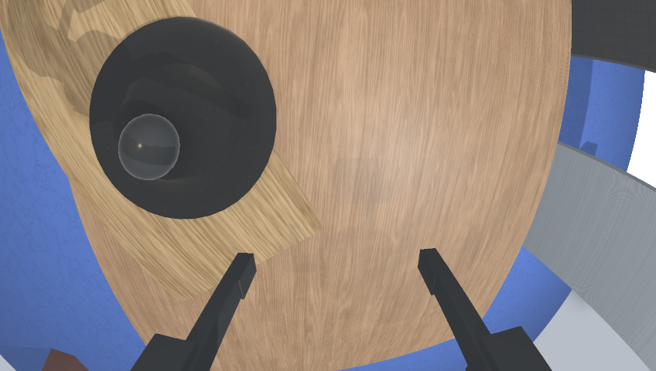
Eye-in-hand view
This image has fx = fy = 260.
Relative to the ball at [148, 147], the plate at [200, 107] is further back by 5.3 centimetres.
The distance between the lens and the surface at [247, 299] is 36.7 centimetres.
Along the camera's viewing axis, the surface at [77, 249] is 84.4 centimetres out.
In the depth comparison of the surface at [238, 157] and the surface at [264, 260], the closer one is the surface at [238, 157].
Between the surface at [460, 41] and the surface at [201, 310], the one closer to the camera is the surface at [460, 41].
